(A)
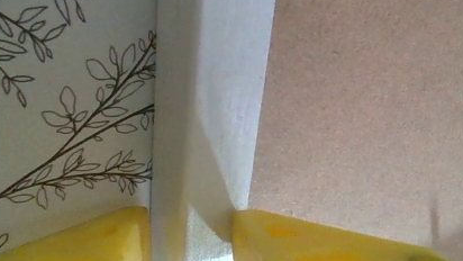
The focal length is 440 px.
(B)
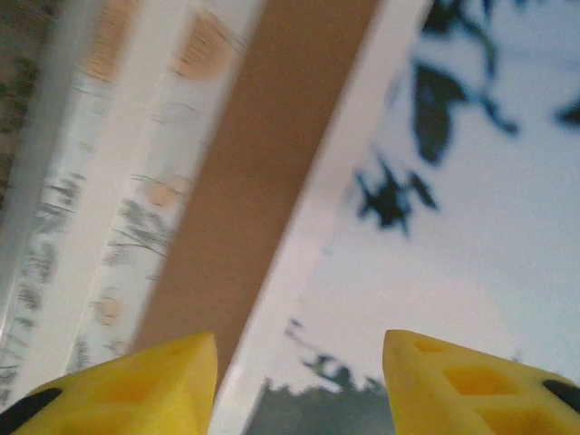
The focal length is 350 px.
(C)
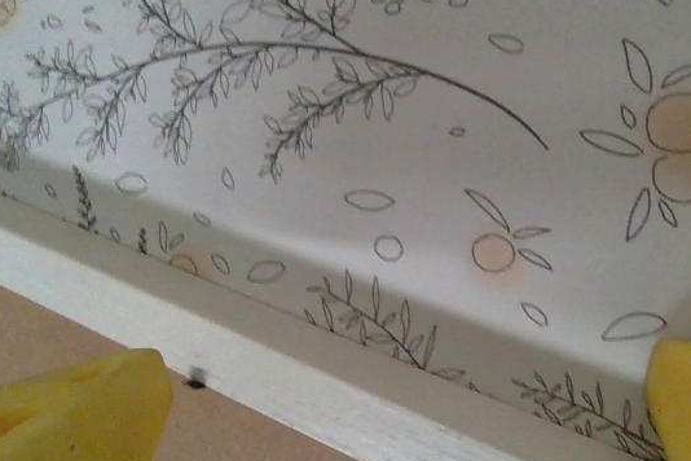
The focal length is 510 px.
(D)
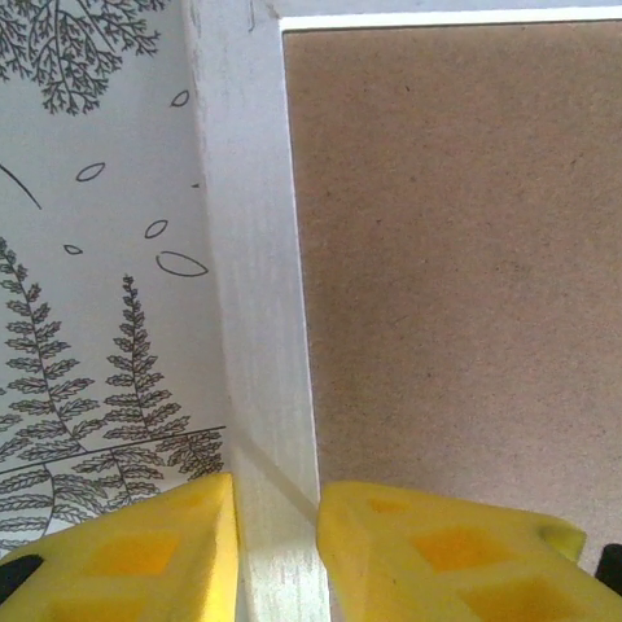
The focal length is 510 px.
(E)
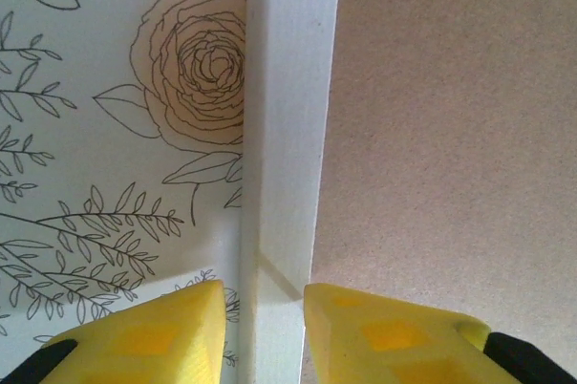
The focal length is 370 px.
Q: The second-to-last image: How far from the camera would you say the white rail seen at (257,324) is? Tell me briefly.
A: Roughly 9.0cm.
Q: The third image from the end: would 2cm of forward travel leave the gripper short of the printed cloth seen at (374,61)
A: yes
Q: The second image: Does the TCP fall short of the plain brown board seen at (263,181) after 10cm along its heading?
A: no
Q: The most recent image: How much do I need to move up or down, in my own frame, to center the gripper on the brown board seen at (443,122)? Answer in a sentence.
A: Jog 3.8cm up.
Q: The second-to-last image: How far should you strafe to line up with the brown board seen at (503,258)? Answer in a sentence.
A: I'd say 3.5cm to the right.
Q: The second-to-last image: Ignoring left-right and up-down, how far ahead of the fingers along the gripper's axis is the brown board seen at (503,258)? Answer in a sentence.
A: I'd say 2.3cm.
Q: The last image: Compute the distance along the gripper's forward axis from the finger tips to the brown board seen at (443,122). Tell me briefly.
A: Roughly 2.5cm ahead of the tips.
